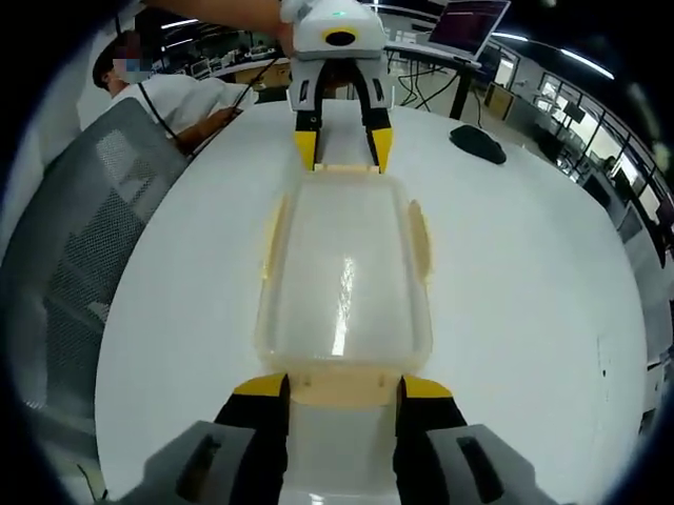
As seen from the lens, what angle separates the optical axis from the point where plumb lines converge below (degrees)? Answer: 34
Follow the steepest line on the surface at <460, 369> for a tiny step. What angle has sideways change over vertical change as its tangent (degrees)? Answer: 90
